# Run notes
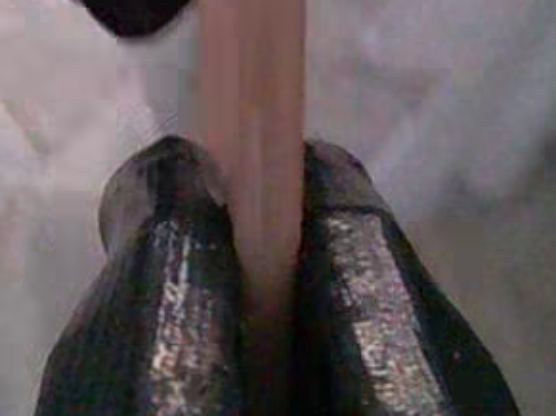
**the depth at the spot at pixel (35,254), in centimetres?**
79.6 cm

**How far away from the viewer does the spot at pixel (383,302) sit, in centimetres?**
6.6 cm

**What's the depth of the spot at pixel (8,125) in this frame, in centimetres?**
83.5 cm

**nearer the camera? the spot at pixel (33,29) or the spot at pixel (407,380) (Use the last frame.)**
the spot at pixel (407,380)

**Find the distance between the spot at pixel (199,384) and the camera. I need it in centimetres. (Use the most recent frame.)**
5.8 cm

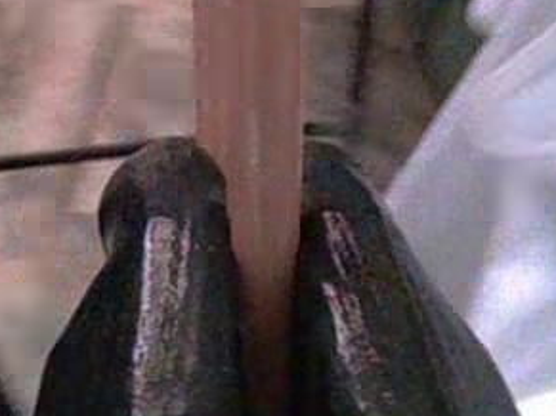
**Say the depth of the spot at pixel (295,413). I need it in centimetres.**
7.0 cm

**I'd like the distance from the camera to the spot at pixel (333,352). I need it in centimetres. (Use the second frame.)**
6.4 cm

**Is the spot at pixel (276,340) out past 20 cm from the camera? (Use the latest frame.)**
no

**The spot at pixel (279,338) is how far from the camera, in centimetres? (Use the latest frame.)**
7.2 cm

